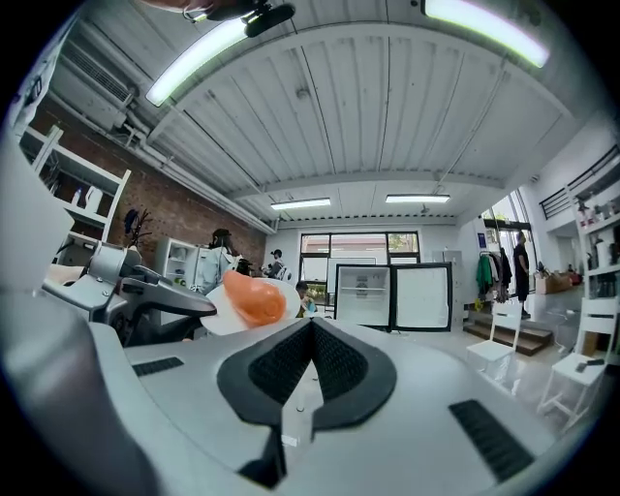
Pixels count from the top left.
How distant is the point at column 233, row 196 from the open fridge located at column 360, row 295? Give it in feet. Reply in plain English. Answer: I'd say 9.9 feet.
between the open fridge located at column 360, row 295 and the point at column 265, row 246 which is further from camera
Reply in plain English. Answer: The point at column 265, row 246 is the more distant one.
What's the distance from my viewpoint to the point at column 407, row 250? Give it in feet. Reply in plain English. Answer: 12.0 feet or so.
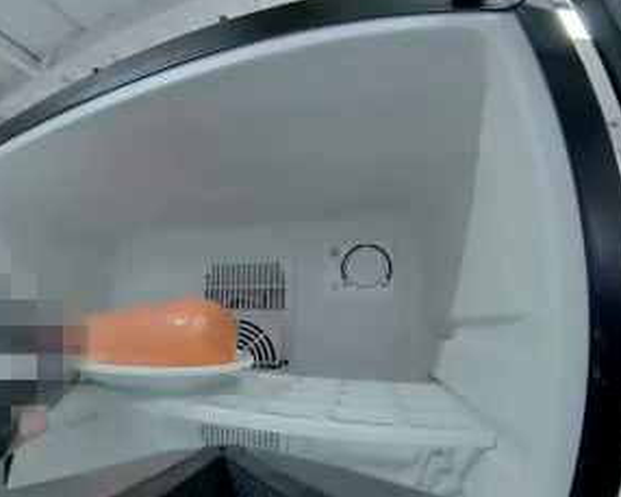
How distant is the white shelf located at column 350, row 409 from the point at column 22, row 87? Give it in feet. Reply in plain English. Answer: I'd say 8.8 feet.
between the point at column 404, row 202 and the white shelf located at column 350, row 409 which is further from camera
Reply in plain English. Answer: The point at column 404, row 202 is the more distant one.
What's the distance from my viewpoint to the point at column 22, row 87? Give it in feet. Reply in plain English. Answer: 5.2 feet or so.
